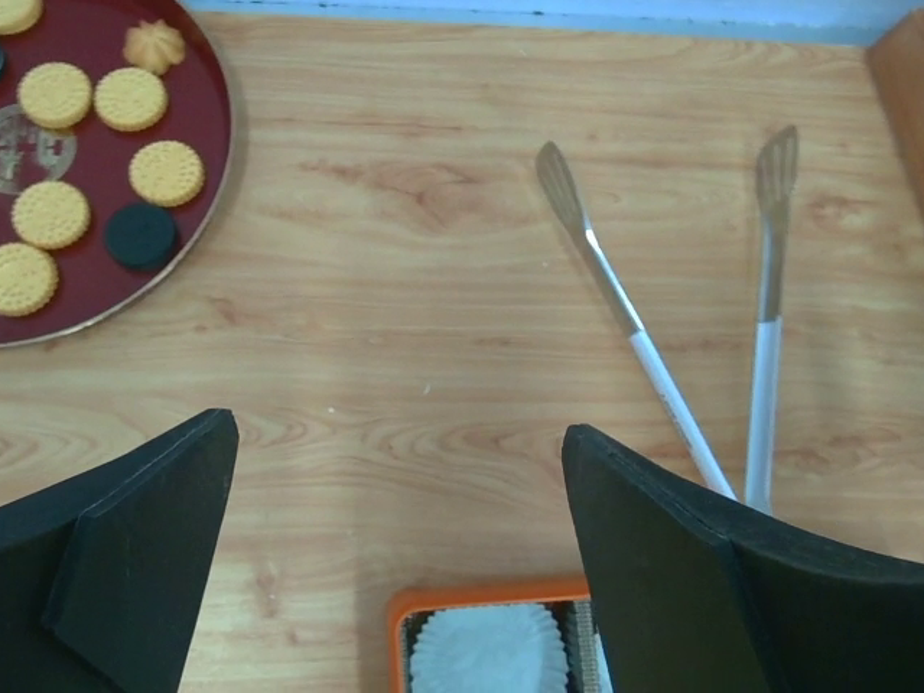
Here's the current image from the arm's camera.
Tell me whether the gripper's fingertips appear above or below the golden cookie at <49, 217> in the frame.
The gripper's fingertips appear below the golden cookie at <49, 217> in the frame.
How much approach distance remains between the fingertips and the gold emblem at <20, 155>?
Estimated 29.5 cm.
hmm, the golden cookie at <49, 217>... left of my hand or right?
My answer: left.
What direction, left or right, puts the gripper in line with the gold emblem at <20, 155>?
I'd say left.
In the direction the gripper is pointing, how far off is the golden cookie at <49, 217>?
I'd say 24.5 cm.
